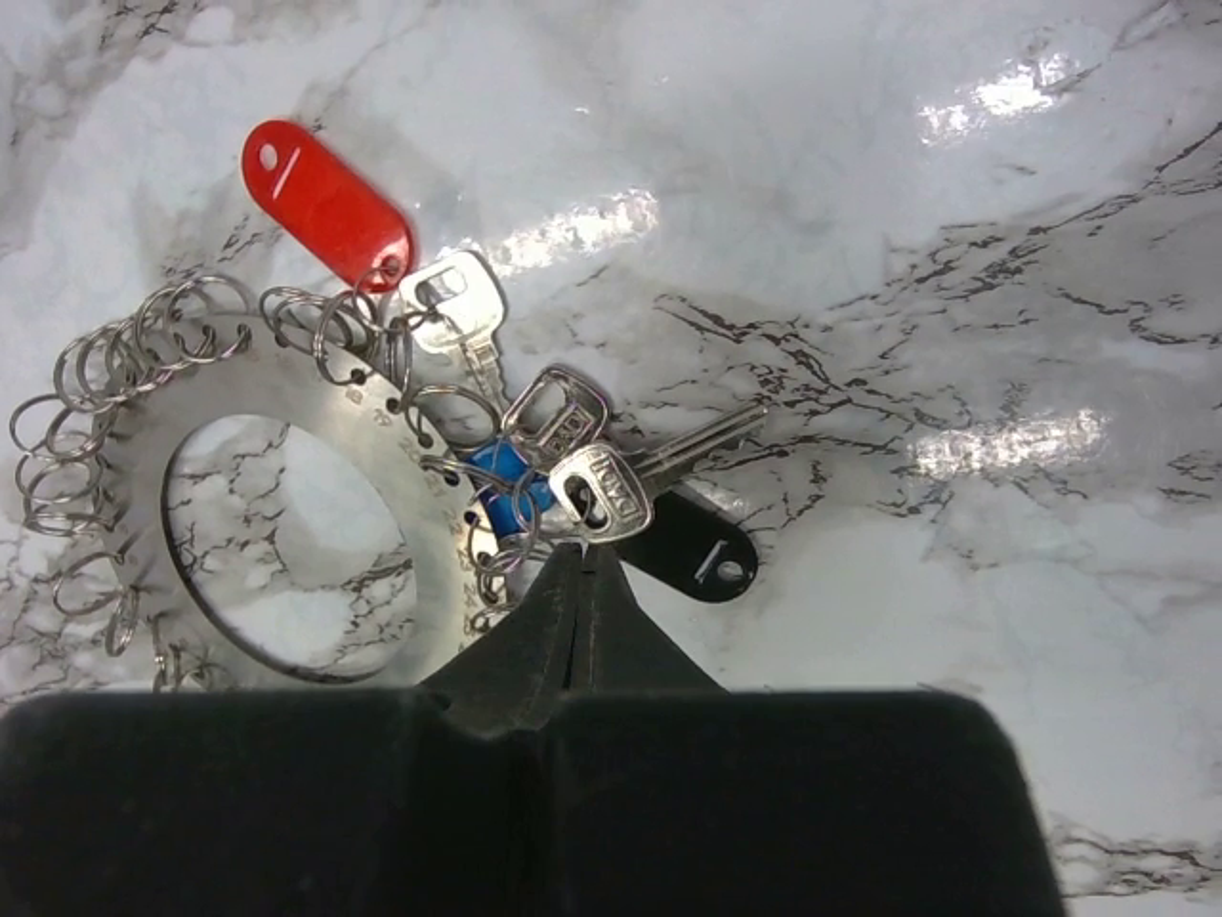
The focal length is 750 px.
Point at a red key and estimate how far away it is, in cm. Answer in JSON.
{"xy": [298, 180], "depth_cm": 17.5}
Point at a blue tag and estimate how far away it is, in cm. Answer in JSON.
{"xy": [499, 457], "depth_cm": 18.7}
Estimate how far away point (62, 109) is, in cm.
18.8
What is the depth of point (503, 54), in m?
0.156
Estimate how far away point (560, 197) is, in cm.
16.3
